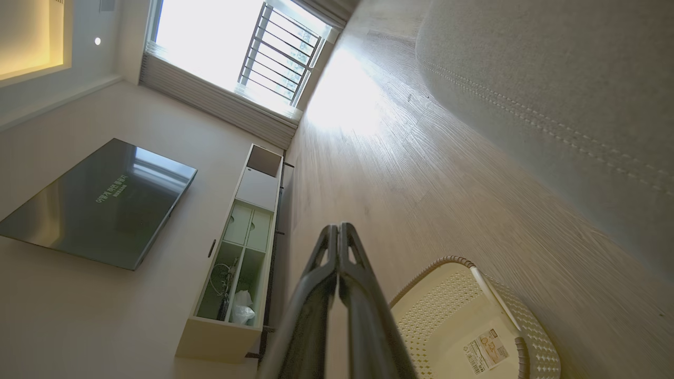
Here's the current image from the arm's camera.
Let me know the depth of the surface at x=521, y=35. Around 0.8 ft.
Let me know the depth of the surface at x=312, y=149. Around 7.9 ft.
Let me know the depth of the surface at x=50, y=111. Around 7.2 ft.
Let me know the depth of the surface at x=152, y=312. Around 4.7 ft.
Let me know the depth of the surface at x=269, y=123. Around 11.8 ft.
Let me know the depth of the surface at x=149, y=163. Around 7.1 ft.
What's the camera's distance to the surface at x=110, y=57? Around 9.6 ft.
